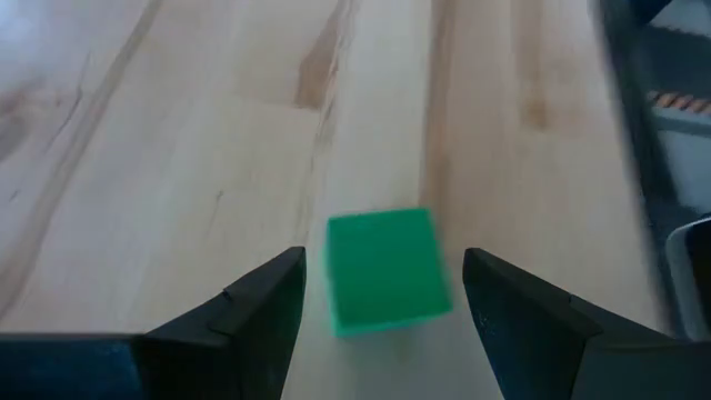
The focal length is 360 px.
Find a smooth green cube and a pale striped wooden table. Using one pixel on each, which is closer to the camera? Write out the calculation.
Smooth green cube: at (387, 270), depth ≈ 9.9 cm
Pale striped wooden table: at (167, 167), depth ≈ 13.4 cm
Depths: 9.9 < 13.4
Closer: smooth green cube
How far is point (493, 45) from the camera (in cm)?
18.8
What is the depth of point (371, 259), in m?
0.099
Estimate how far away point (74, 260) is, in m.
0.116
